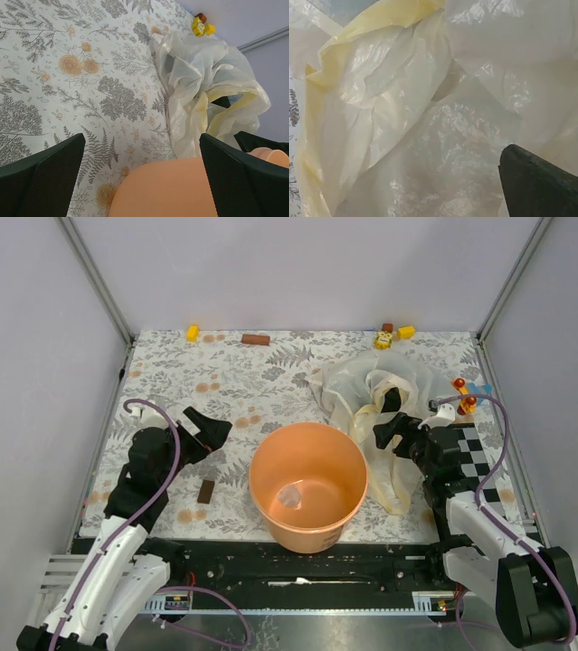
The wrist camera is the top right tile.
Estimate, in the real 3D scene, the distance from the point at x=426, y=92 to the cream-white bag at x=546, y=22. Answer in cm. Return JSON.
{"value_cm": 13.1}
Tell me if the cream-white bag at x=546, y=22 is beyond 20cm from the camera. Return JSON.
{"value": false}
Depth of the point at x=436, y=139 minus depth of the point at x=476, y=14? Answer in cm. Return JSON.
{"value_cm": 14.5}
Give the depth of the point at x=426, y=92 relative to the camera. Answer in cm. Return JSON.
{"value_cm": 24.9}
